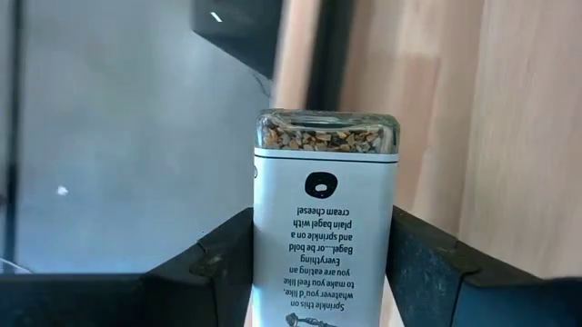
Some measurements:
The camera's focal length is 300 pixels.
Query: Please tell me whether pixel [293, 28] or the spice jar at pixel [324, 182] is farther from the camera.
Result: pixel [293, 28]
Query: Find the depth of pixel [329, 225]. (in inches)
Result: 3.3 inches
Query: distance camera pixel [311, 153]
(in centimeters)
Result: 8.1 centimeters
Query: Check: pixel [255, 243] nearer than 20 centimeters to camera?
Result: yes
